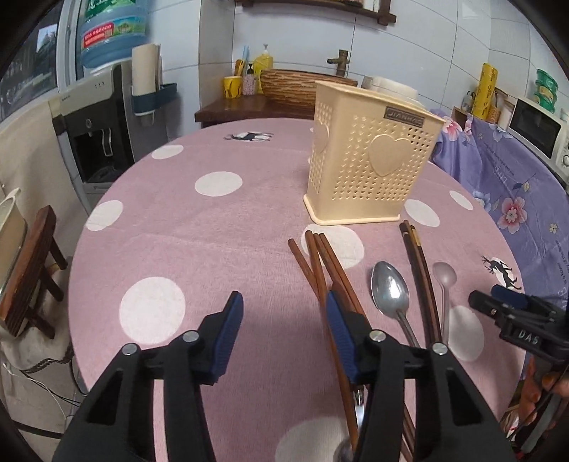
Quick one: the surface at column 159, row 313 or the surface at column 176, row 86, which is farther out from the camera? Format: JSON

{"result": "surface at column 176, row 86"}

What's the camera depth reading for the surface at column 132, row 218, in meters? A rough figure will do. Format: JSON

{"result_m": 0.24}

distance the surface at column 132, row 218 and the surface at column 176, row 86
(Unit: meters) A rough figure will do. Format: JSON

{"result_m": 0.63}

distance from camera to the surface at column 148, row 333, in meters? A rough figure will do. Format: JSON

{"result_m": 0.14}

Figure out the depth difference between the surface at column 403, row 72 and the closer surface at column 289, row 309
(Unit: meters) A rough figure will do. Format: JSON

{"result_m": 0.59}

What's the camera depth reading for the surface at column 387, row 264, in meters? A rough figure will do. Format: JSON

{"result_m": 0.19}

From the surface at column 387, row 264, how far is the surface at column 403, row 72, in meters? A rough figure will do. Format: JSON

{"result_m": 1.19}

